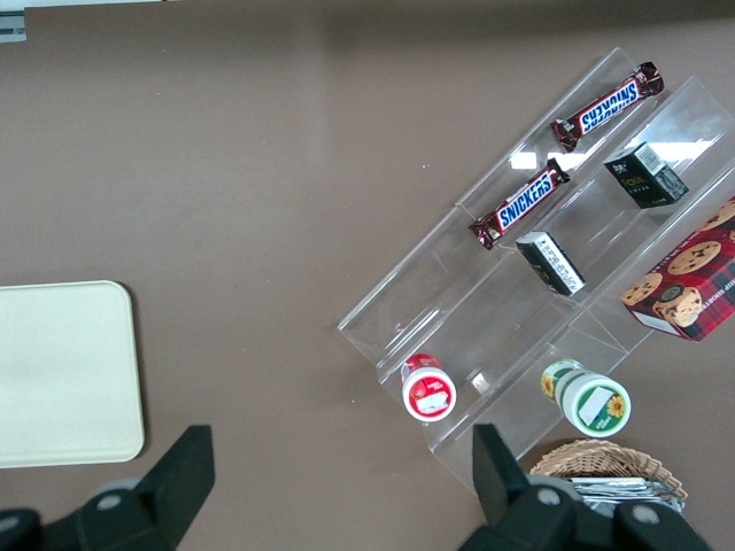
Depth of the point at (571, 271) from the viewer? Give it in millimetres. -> 454 millimetres
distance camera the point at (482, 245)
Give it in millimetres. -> 590 millimetres
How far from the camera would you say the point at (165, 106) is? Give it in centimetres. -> 59 centimetres
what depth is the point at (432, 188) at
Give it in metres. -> 0.60 metres
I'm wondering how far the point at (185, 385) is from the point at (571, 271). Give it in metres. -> 0.50 metres
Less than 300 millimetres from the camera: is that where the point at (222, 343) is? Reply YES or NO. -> NO
